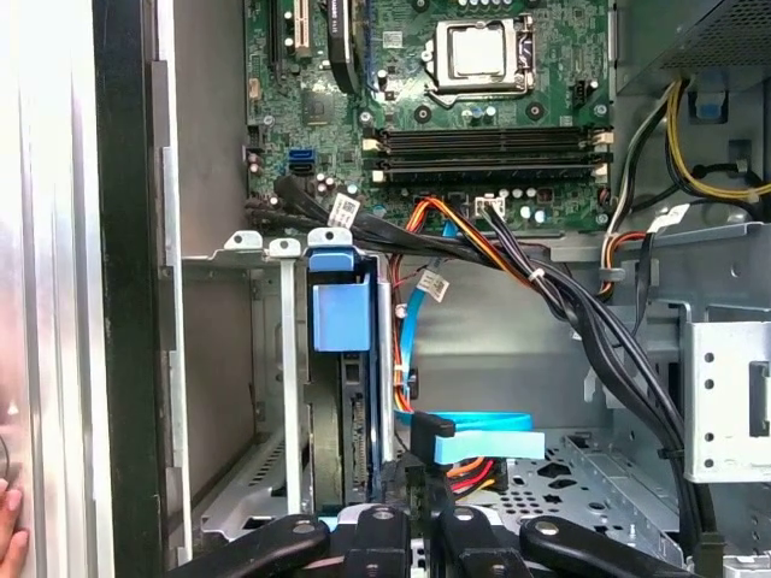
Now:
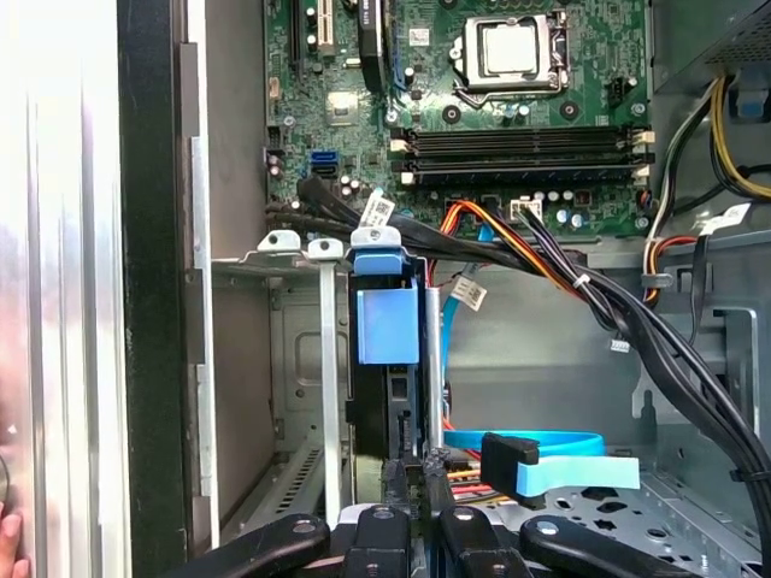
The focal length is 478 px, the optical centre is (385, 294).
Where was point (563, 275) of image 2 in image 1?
[519, 269]
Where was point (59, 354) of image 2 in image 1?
[54, 340]
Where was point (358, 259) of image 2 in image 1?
[313, 257]
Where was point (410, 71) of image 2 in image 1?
[383, 73]
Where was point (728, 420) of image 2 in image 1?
[657, 404]
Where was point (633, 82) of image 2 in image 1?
[594, 85]
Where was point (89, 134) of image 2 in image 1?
[79, 131]
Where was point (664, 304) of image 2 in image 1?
[618, 296]
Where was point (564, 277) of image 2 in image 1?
[520, 271]
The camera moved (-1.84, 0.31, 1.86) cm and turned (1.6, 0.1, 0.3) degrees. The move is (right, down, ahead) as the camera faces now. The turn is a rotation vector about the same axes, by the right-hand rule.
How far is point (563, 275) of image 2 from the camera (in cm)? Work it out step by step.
Same point in image 1: (519, 269)
Lens distortion: small
Corrected for the turn = (519, 269) rotated by (-1.6, -0.1, -0.3) degrees = (518, 282)
Shift in x = 518 - 563 = -45 px
Pixels from centre = 518 - 385 = 133 px
Depth = (focal length × move right - pixels from centre × move ahead) / shift = (478 × (-1.84) - 133 × 1.86) / (-45) = (-879.52 - 247.38) / (-45) = -1126.9 / (-45) = 25.0 cm
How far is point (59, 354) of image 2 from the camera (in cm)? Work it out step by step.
Same point in image 1: (54, 340)
Lens distortion: small
Corrected for the turn = (54, 340) rotated by (-1.6, -0.1, -0.3) degrees = (52, 355)
Shift in x = 52 - 59 = -7 px, too small to triangulate
Depth ≈ 33.4 cm
